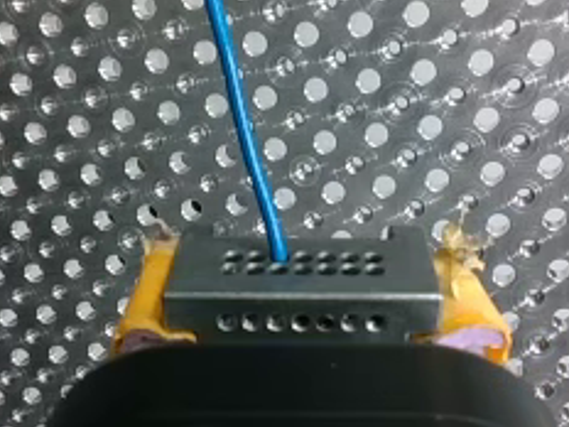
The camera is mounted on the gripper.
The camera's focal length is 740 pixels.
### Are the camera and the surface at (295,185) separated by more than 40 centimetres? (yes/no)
No.

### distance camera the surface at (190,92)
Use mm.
It's roughly 298 millimetres from the lens.

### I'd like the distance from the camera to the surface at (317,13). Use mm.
Its depth is about 294 millimetres.

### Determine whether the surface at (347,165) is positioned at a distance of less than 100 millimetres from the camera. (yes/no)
No.

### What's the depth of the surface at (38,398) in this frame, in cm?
It's roughly 35.8 centimetres from the lens.

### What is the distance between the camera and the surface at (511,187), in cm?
30.0 centimetres from the camera.

